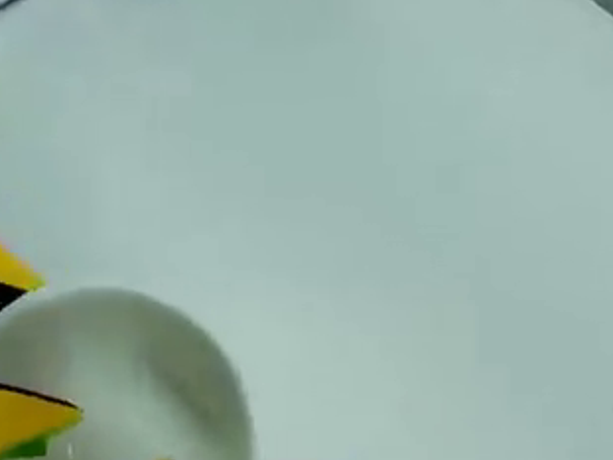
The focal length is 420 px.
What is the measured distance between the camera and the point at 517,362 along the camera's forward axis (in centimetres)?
18.8

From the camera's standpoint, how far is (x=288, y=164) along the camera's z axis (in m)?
0.23

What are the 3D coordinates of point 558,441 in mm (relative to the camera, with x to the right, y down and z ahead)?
(138, 102, 168)

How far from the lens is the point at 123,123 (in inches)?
9.39

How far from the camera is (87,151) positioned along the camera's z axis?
224 mm

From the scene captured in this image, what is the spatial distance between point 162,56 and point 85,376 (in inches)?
9.52

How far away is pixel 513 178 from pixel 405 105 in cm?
8.8

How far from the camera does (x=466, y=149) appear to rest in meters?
0.26

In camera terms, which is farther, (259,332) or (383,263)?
(383,263)

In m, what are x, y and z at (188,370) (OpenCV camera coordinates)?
(-0.036, 0.044, 0.121)

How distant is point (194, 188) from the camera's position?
0.711 ft

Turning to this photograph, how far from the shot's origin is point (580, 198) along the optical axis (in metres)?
0.26

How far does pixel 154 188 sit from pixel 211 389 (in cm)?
13.3

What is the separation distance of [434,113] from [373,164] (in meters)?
0.08

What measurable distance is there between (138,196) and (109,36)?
0.18 meters

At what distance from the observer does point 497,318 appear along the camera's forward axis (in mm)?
200

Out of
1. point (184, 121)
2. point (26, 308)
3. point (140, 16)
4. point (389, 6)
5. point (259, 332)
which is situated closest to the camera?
point (26, 308)

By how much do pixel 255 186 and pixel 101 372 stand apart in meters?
0.13

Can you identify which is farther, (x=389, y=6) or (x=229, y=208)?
(x=389, y=6)

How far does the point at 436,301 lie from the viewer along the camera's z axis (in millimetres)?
200

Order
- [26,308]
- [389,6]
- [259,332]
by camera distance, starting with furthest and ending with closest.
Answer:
[389,6], [259,332], [26,308]

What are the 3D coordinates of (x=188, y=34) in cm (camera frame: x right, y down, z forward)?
(-8.7, -15.8, 29.7)

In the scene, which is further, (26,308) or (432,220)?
(432,220)
